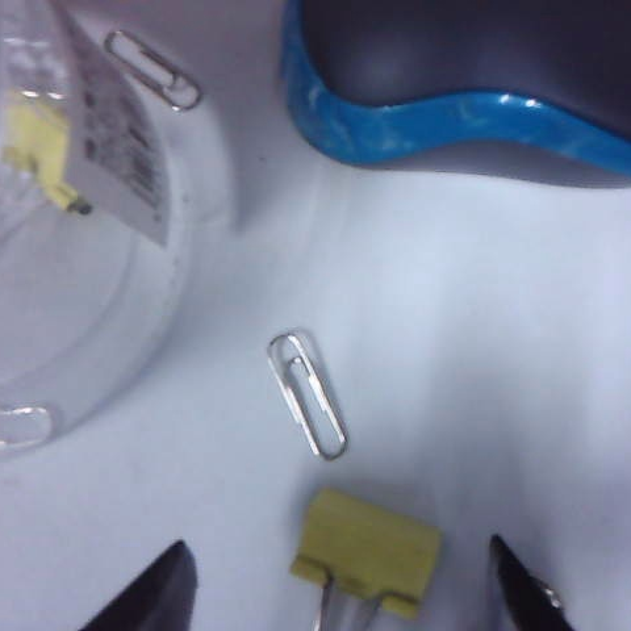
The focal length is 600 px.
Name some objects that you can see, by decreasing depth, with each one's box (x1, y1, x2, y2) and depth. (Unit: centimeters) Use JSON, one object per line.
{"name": "silver paper clip", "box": [104, 30, 202, 112], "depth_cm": 13.8}
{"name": "silver paper clip", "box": [268, 333, 348, 461], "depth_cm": 12.7}
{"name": "yellow binder clip", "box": [291, 489, 442, 631], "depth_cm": 11.2}
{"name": "yellow binder clip", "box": [4, 93, 91, 214], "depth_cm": 8.3}

